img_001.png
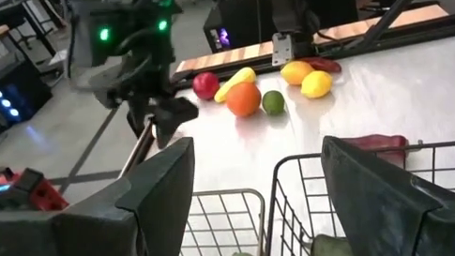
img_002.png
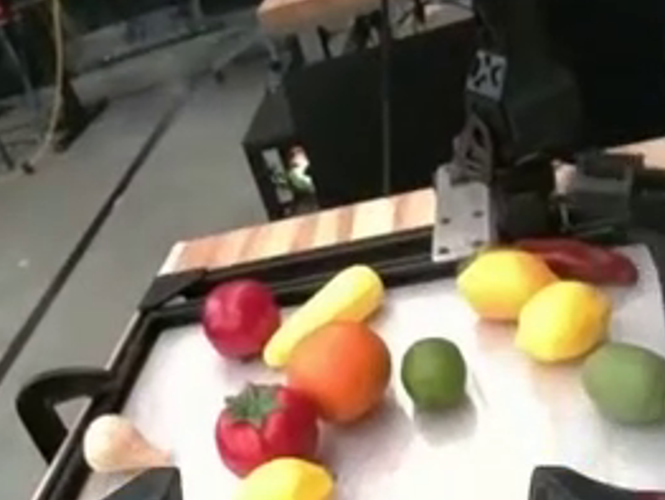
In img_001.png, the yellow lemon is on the right.
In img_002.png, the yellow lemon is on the right.
